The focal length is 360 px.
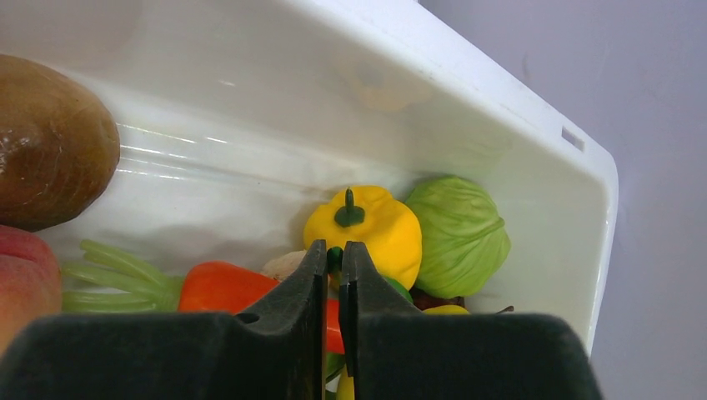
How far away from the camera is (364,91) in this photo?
14.8 centimetres

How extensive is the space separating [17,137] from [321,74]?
121 mm

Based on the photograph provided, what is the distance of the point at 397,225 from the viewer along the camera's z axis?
232 mm

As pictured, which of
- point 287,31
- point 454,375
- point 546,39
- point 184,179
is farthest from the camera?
point 546,39

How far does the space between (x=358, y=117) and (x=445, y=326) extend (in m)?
0.158

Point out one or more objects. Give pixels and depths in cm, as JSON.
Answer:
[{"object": "brown potato", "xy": [50, 142], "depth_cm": 14.6}, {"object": "red pepper", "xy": [221, 287], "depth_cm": 17.7}, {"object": "green leafy ball", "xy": [458, 233], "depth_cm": 26.8}, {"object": "yellow pepper", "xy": [367, 229], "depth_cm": 23.1}]

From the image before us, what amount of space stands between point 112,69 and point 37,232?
0.085m

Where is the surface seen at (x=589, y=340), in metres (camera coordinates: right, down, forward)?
(0.178, 0.105, 0.272)

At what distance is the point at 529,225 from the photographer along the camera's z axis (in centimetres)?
30.2

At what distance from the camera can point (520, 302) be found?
1.000ft

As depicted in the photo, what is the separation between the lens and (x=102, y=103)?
0.172 meters

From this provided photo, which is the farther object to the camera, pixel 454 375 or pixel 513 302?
pixel 513 302

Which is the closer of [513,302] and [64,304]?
[64,304]

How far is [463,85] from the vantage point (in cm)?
14.0

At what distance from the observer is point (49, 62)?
6.17 inches

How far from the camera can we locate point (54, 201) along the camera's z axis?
15.4cm

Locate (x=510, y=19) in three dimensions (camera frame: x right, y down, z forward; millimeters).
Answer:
(138, -164, 320)

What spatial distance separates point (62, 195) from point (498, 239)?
276 mm
